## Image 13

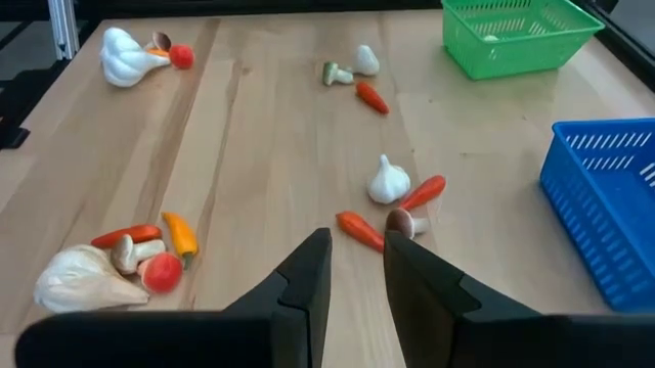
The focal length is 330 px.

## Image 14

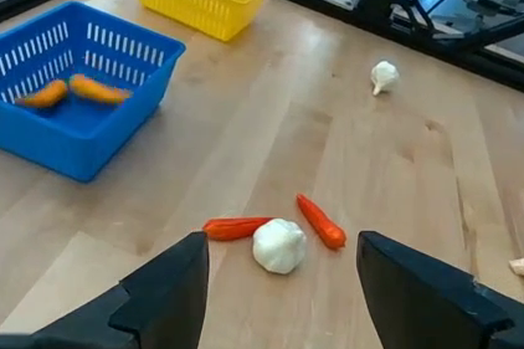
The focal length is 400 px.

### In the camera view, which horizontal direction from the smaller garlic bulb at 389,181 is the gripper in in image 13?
Left.

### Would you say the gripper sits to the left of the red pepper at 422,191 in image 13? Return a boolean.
True

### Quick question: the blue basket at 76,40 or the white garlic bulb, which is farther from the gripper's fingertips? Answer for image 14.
The white garlic bulb.

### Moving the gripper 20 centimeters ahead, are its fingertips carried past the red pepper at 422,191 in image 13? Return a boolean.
True

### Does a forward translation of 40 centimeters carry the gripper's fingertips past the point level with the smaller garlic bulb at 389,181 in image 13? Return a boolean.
True

